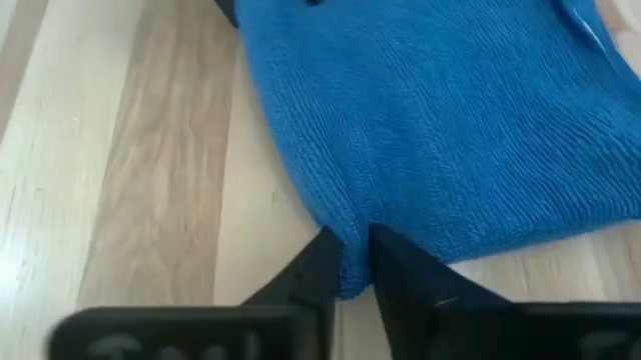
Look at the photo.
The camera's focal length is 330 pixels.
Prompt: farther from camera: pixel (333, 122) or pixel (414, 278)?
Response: That's pixel (333, 122).

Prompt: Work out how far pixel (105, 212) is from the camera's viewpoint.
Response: The depth is 11.3 cm.

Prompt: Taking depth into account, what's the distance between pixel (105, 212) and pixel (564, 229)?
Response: ~15.5 cm

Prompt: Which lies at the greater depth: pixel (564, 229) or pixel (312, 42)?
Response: Pixel (312, 42) sits farther back.

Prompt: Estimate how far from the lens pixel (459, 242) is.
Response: It's about 10.3 cm away.

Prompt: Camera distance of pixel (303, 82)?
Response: Its depth is about 12.0 cm.

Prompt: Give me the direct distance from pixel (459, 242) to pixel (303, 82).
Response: ~7.7 cm

